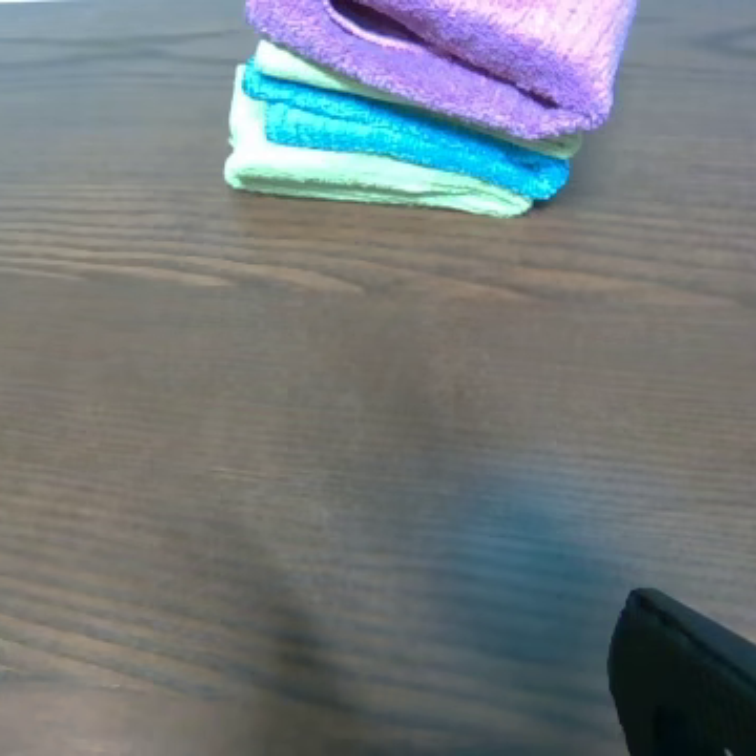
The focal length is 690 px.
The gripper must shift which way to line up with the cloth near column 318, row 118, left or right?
right
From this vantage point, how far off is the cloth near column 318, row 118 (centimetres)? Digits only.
31.9
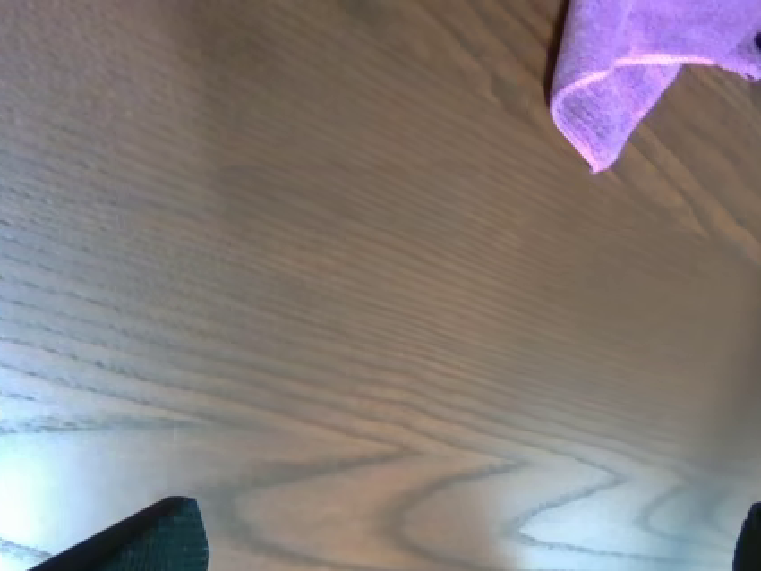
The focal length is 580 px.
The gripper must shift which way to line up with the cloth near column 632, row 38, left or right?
right
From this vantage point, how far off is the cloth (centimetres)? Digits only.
28.3
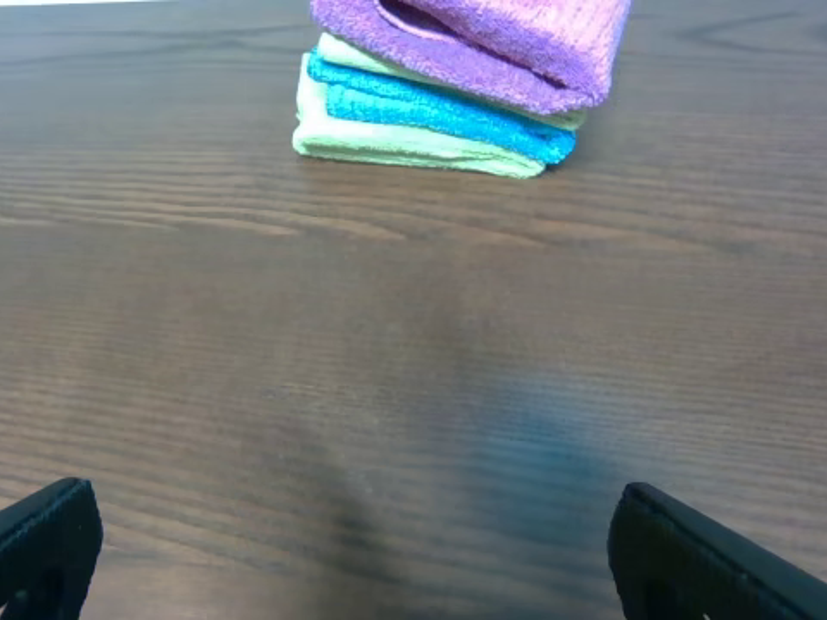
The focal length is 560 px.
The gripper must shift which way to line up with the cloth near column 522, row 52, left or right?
right
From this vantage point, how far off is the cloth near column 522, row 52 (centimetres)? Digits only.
27.6
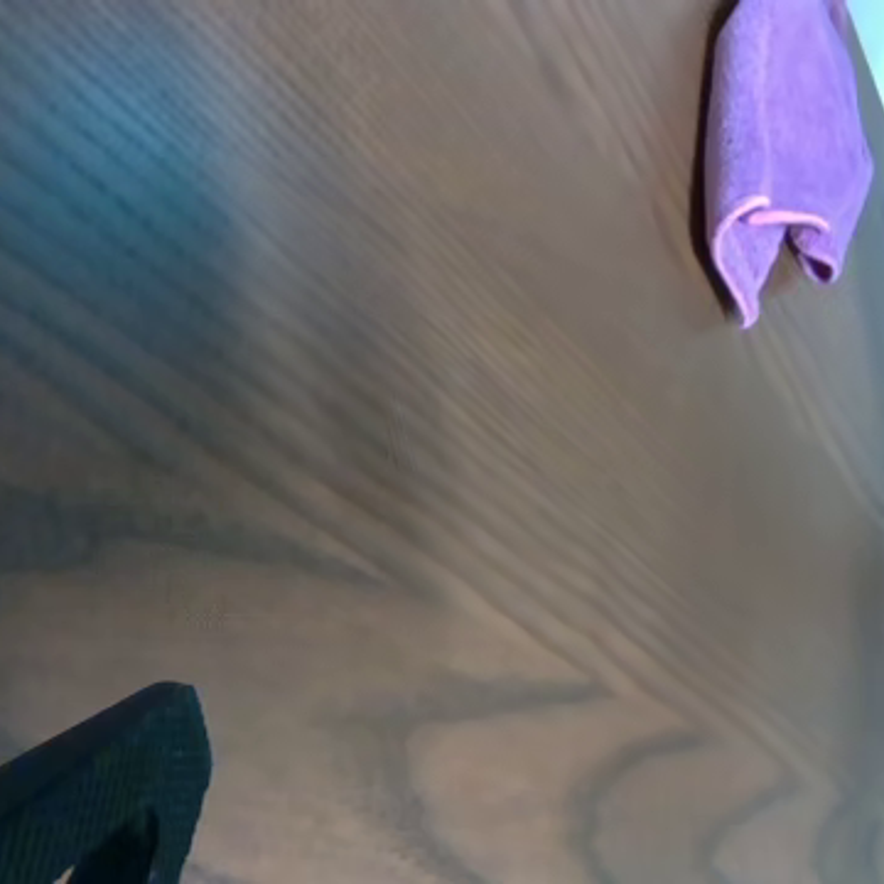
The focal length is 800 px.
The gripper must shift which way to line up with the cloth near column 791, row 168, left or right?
right
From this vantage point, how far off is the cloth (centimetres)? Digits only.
38.9
